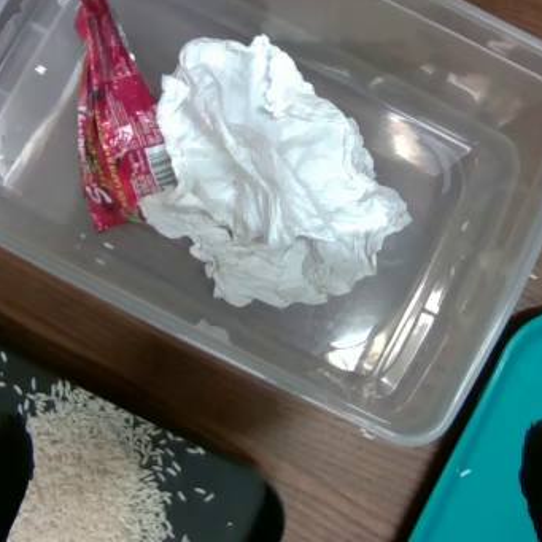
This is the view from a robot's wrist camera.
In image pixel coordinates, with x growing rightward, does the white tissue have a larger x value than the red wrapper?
yes
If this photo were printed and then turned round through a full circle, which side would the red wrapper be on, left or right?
left
